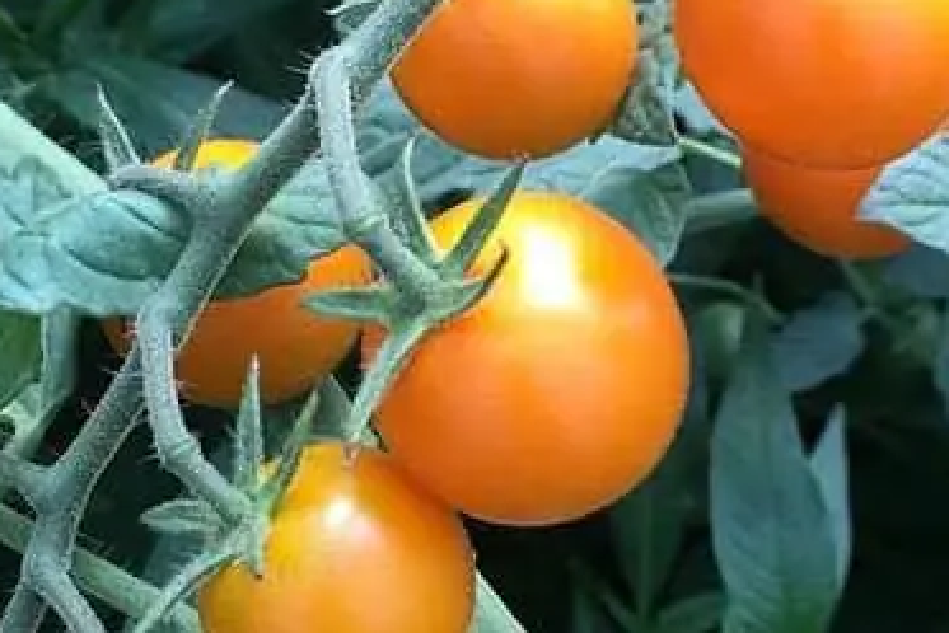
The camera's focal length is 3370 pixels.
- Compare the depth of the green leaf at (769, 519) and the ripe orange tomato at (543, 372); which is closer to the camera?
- The ripe orange tomato.
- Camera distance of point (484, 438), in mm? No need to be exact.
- 285 mm.
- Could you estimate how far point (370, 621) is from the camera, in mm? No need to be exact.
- 284 mm.
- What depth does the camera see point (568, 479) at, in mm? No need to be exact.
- 292 mm.
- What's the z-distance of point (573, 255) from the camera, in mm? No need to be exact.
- 292 mm.
